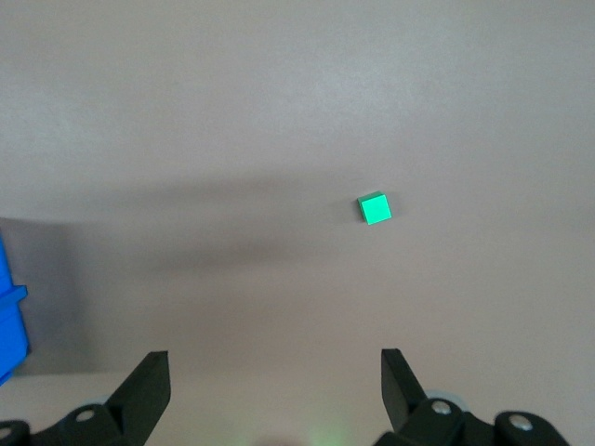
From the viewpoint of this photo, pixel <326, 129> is 20 in away.
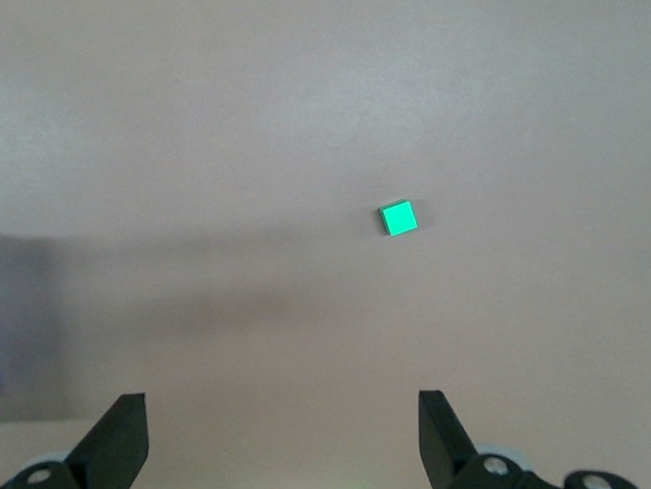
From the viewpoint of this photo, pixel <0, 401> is 26 in away.
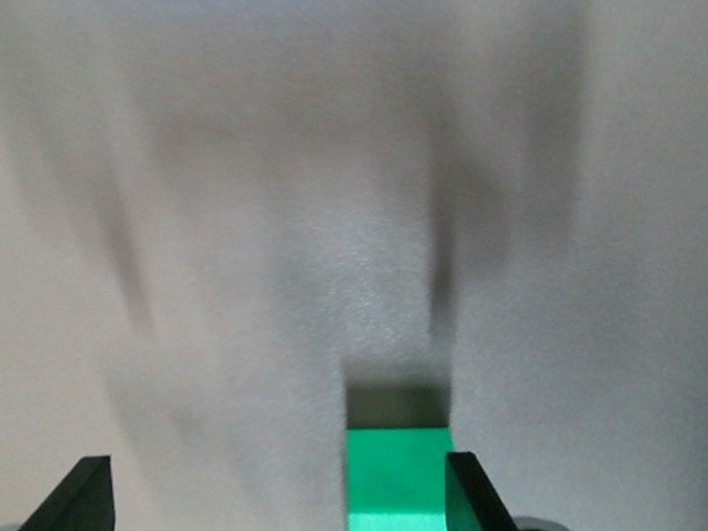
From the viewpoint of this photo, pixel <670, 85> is 6 in away.
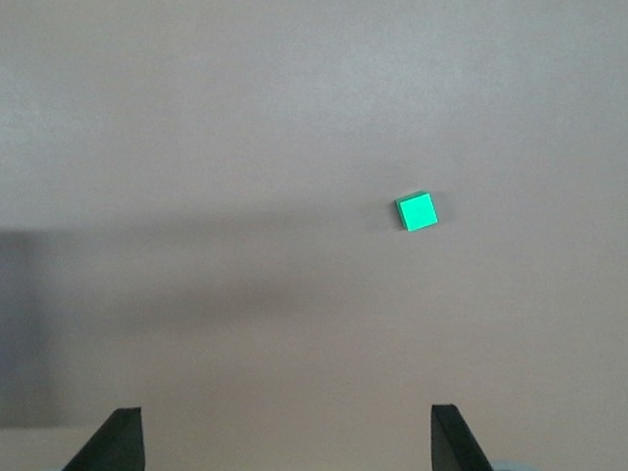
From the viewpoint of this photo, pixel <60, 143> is 23 in away.
